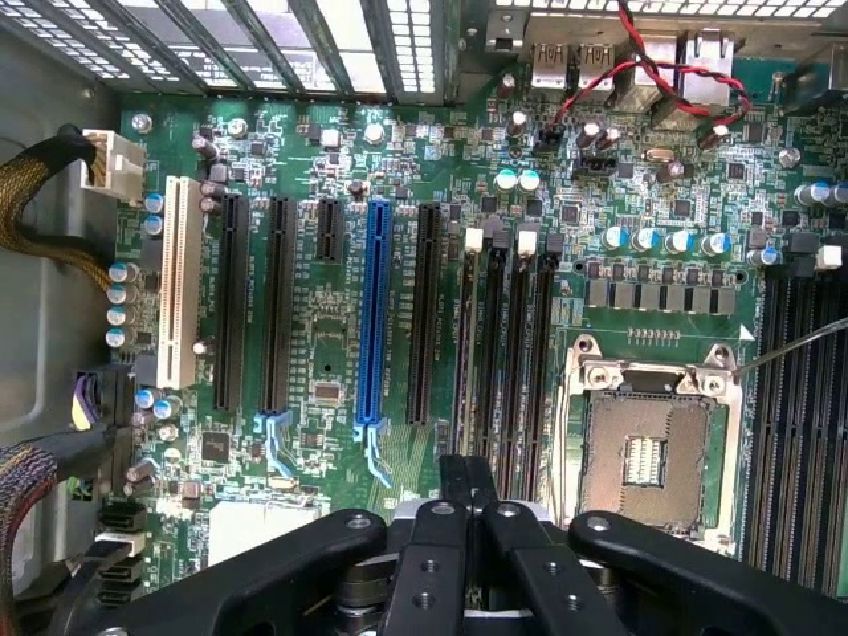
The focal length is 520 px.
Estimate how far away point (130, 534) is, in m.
0.225
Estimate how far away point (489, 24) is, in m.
0.187
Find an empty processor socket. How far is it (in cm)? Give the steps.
Pixel: (649, 452)
Opposite edges: (586, 453), (703, 464)
Apparent size = √((703 - 586)² + (464 - 453)²) = 118 px
Real size ≈ 4.9 cm
Depth = focal length · real size / apparent size = 520 · 4.9 / 118 = 21.6 cm
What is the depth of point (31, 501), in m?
0.153
